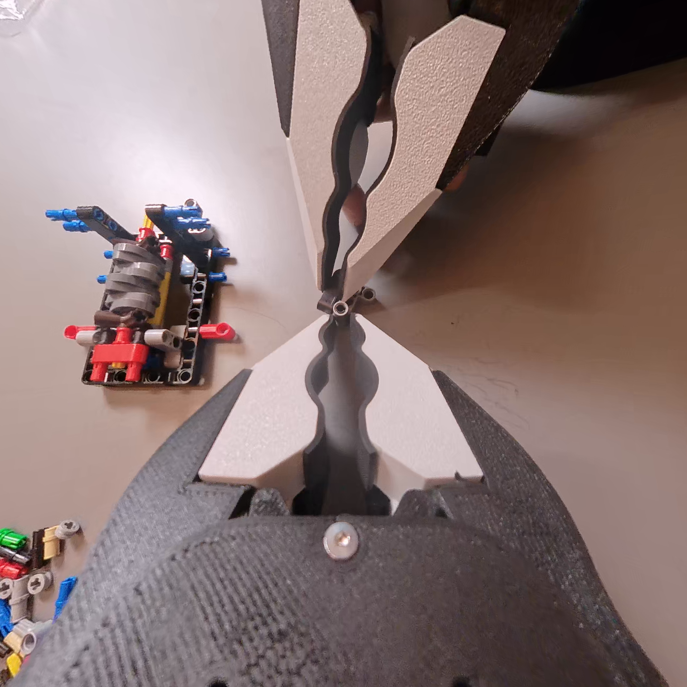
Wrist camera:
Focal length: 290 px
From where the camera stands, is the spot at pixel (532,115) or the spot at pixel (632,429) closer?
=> The spot at pixel (632,429).
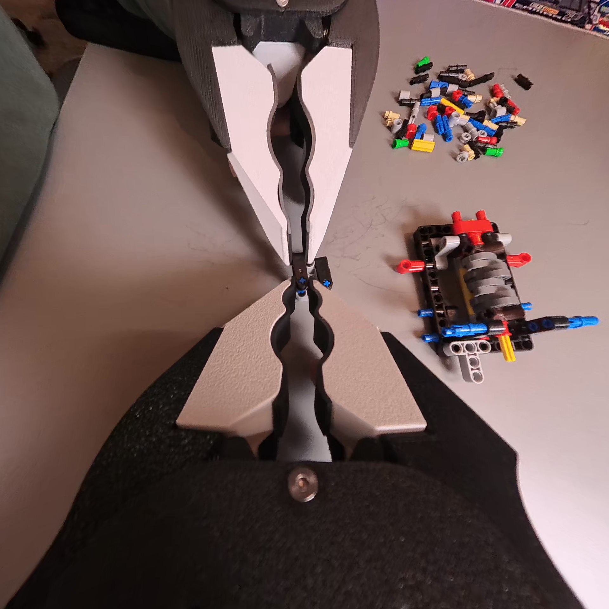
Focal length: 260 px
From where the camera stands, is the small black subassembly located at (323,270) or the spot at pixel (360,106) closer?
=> The spot at pixel (360,106).
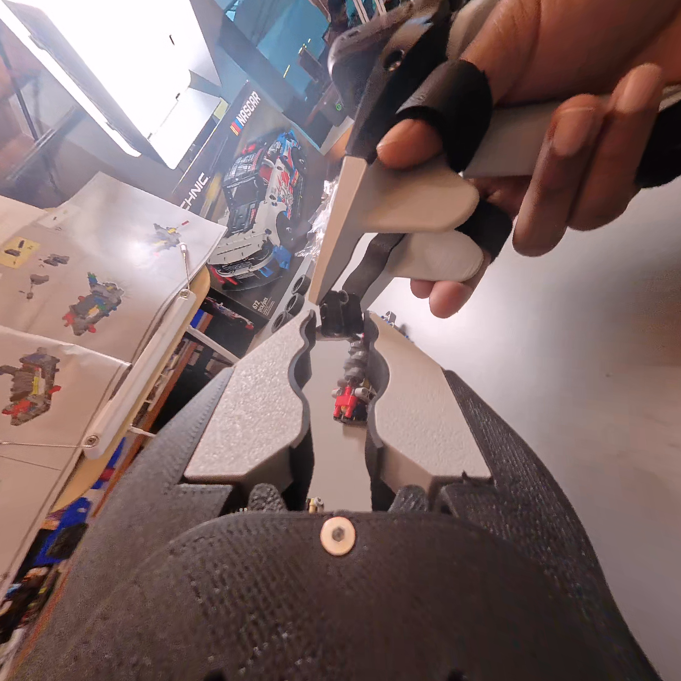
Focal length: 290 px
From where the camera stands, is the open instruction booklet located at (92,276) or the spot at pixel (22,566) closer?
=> The open instruction booklet located at (92,276).
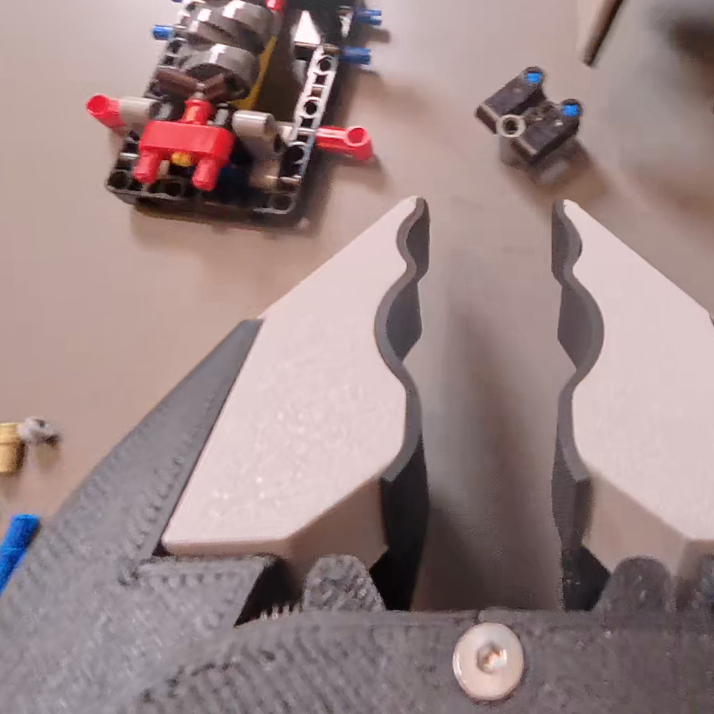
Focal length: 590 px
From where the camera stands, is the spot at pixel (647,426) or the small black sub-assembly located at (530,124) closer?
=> The spot at pixel (647,426).
